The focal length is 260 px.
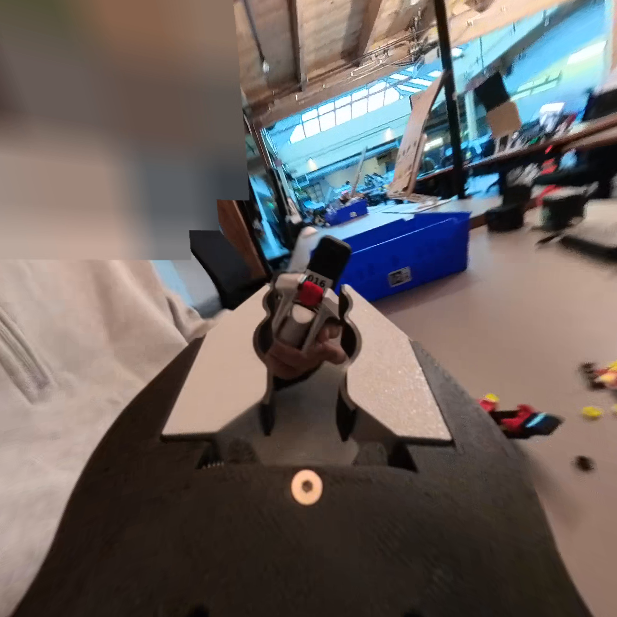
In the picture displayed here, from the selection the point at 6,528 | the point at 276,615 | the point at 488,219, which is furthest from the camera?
the point at 488,219

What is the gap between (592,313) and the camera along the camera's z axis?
0.912 ft

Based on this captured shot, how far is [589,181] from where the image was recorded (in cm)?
202.7

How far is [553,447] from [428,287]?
33.2 centimetres

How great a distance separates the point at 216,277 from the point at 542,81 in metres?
6.933

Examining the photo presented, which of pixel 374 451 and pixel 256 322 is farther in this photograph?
pixel 256 322

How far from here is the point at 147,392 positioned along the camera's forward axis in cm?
7.3

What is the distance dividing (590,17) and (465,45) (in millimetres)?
1744

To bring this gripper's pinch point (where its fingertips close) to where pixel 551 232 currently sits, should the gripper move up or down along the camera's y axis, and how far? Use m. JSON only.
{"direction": "up", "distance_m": 0.139}

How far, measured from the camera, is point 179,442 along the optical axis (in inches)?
2.41

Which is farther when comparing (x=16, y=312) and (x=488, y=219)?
(x=488, y=219)

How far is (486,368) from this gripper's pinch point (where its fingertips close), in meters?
0.218

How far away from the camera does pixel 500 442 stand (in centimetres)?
6.2

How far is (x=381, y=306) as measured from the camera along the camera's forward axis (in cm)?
46.8

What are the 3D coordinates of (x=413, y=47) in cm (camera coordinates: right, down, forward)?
(202.6, -501.9, 498.2)

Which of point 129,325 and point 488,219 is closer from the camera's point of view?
point 129,325

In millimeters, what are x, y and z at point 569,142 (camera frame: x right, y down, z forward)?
(1801, -1145, 1786)

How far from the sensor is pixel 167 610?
0.121 ft

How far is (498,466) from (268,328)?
0.260 feet

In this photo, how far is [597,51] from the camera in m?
4.167

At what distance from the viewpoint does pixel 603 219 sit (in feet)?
1.610

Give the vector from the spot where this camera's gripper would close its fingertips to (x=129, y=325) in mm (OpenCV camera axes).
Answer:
(-184, 31, 114)

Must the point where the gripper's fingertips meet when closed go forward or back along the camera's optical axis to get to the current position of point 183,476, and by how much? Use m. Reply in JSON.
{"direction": "back", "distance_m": 0.098}

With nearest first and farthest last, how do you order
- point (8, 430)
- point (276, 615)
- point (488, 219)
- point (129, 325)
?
point (276, 615) → point (8, 430) → point (129, 325) → point (488, 219)

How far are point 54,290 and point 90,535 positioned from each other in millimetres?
258

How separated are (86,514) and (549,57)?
7579 millimetres

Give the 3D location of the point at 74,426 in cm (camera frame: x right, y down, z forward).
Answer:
(-17.0, 8.6, 18.8)
